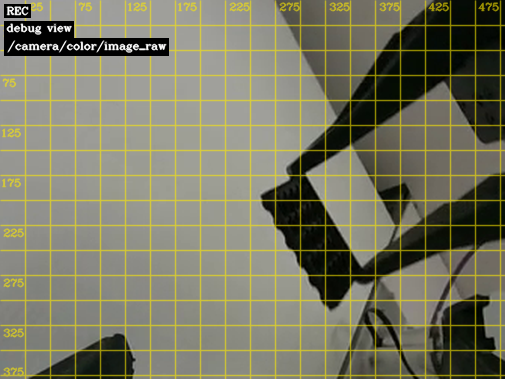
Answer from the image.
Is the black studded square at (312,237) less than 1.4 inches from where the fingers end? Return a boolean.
false
